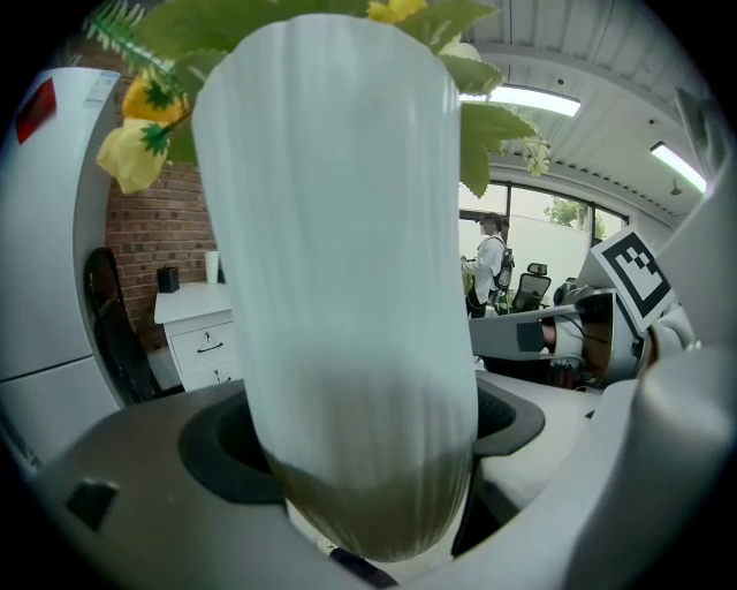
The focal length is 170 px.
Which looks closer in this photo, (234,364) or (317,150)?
(317,150)

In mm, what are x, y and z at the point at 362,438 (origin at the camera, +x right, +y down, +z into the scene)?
(-4, 70, 70)

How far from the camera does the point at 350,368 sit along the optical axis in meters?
0.071

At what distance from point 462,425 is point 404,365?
51 mm

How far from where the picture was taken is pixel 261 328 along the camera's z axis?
0.071m

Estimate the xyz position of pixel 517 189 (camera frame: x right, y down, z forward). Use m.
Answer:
(2.594, -1.824, 2.249)

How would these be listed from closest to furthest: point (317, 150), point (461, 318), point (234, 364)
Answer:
point (317, 150)
point (461, 318)
point (234, 364)

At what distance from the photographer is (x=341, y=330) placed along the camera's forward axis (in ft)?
0.236

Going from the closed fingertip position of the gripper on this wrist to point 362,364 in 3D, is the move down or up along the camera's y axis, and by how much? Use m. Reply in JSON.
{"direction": "up", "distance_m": 0.022}

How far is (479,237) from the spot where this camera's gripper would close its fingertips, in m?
3.330

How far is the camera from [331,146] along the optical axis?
0.201ft

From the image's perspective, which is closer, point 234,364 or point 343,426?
point 343,426

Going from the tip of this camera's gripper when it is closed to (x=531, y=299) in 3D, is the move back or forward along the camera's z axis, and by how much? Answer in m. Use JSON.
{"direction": "forward", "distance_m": 2.022}

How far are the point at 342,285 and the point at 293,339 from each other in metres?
0.032

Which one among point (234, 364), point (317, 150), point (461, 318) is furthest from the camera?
point (234, 364)

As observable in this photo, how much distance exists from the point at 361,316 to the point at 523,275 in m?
3.252

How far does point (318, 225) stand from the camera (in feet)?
0.223

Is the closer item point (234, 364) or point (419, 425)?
point (419, 425)

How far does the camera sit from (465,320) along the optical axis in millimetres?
83

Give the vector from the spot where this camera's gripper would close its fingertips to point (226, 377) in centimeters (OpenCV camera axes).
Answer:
(-69.7, 35.2, 53.5)

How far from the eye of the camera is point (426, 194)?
73mm

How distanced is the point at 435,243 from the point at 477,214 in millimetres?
3432

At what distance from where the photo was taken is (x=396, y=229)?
7.0cm

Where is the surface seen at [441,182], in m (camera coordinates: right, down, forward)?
(0.035, -0.054, 0.074)

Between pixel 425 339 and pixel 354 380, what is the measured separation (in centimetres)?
3.7

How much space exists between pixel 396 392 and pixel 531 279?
326.2 centimetres

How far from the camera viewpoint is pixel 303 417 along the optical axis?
0.068 metres
